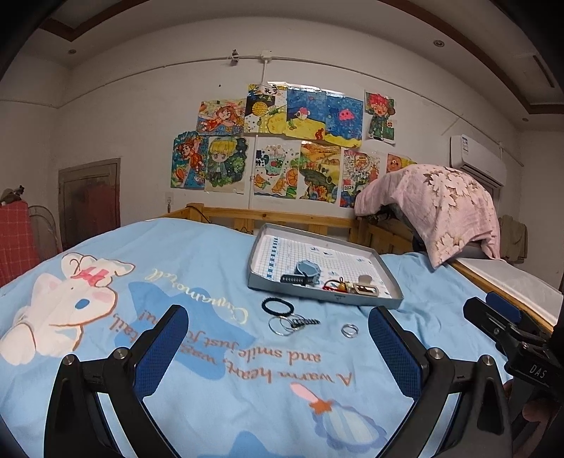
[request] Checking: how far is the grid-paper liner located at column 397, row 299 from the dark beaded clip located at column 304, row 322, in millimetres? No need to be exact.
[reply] 222
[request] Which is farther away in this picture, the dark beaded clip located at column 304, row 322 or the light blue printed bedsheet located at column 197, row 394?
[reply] dark beaded clip
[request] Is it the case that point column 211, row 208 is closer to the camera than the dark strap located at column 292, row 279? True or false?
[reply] False.
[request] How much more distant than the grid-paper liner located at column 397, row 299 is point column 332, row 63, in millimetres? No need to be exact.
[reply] 628
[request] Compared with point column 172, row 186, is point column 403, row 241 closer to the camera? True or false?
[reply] True.
